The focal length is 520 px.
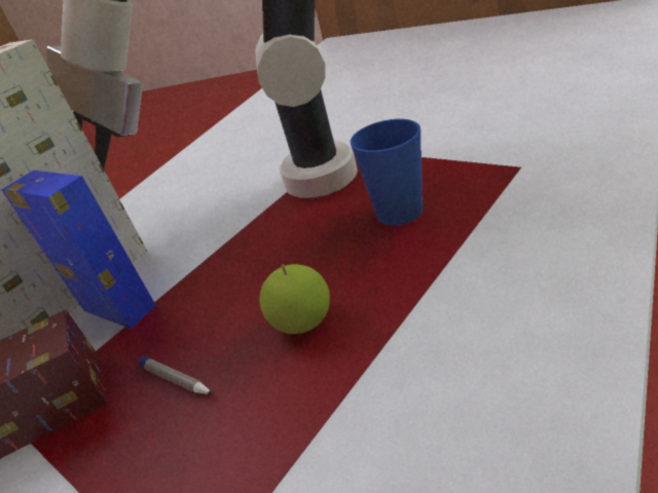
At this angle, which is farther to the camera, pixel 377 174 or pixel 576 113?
pixel 576 113

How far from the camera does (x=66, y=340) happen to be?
43.9cm

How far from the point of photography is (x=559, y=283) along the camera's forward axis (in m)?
0.457

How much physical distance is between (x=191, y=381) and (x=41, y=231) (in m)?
0.220

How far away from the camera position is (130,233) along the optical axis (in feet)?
2.122

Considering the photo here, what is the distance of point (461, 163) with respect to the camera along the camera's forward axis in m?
0.658

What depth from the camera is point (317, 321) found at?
46.1cm

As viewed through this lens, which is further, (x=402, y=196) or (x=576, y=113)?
(x=576, y=113)

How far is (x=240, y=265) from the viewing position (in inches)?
23.35

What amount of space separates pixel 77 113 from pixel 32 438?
1.216ft

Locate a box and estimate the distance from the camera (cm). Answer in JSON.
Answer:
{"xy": [80, 244], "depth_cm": 48.4}

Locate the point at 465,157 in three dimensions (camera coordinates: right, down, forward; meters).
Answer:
(0.172, -0.112, 0.669)

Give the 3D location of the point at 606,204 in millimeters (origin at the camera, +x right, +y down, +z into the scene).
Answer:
(273, -41, 528)

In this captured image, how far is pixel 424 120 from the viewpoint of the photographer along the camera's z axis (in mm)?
787

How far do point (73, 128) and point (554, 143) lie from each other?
55.9cm

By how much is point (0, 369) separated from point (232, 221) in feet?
1.060

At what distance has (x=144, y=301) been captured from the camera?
55.4 cm

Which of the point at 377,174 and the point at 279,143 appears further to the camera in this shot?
the point at 279,143

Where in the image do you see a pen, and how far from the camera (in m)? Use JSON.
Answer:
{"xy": [173, 376], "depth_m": 0.460}

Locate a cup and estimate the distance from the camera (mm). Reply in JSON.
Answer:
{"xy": [391, 168], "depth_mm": 533}
